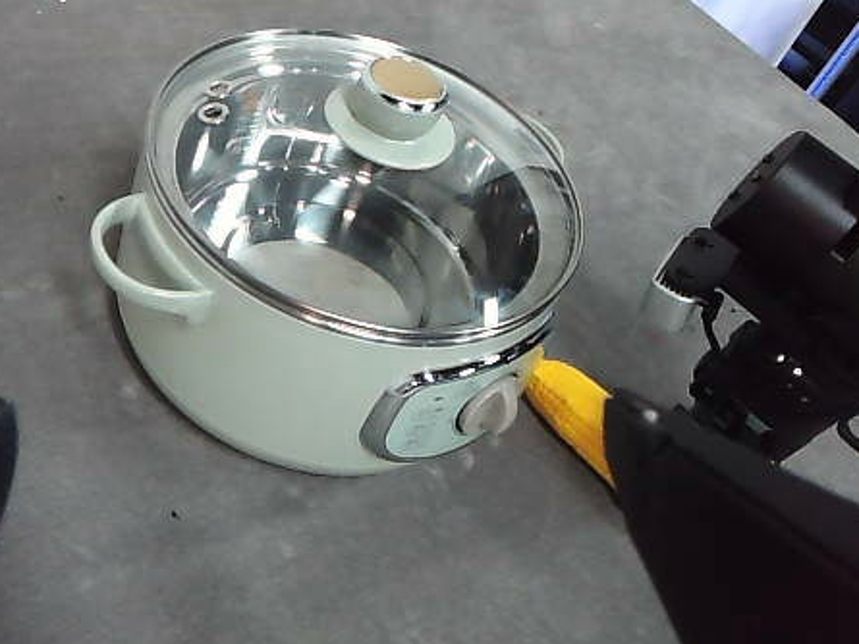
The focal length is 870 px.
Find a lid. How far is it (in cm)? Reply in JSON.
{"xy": [471, 214], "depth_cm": 54.1}
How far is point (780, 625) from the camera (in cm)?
9.3
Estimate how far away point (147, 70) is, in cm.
70.6
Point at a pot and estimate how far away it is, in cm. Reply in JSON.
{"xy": [342, 265], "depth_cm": 58.4}
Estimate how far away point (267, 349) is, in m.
0.404
